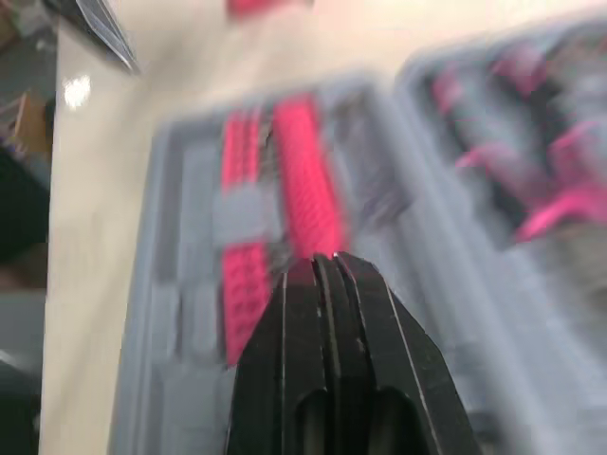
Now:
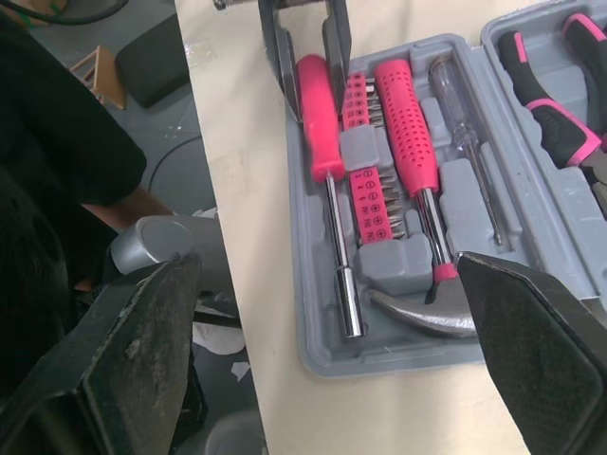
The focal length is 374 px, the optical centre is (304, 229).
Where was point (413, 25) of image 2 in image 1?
[324, 64]
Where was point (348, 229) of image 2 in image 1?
[209, 339]
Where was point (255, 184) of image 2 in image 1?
[100, 263]
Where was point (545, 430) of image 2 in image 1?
on the gripper
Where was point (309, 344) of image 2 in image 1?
out of view
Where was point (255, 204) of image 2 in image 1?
[93, 293]
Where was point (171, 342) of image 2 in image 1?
on the gripper
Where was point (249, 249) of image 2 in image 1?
[69, 368]
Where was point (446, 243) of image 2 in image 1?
hidden
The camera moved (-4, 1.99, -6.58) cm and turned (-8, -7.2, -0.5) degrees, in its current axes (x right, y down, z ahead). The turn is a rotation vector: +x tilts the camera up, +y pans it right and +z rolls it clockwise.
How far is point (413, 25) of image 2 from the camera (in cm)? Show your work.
In image 1: (324, 64)
Lens distortion: small
Without the rotation = (324, 64) rotated by (8, 7.2, 0.5) degrees = (377, -6)
Disparity in x = 377 - 413 = -36 px
Pixels from centre = 377 - 304 = 73 px
Depth = (focal length * move right - pixels from centre * move ahead) / disparity = (374 * (-4) - 73 * (-6.58)) / (-36) = (-1496 - (-480.34)) / (-36) = -1015.66 / (-36) = 28.2 cm
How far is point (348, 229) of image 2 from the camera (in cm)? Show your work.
In image 1: (209, 339)
Lens distortion: small
Without the rotation = (209, 339) rotated by (8, 7.2, 0.5) degrees = (259, 282)
Disparity in x = 259 - 348 = -89 px
Pixels from centre = 259 - 304 = -45 px
Depth = (focal length * move right - pixels from centre * move ahead) / disparity = (374 * (-4) - (-45) * (-6.58)) / (-89) = (-1496 - 296.1) / (-89) = -1792.1 / (-89) = 20.1 cm
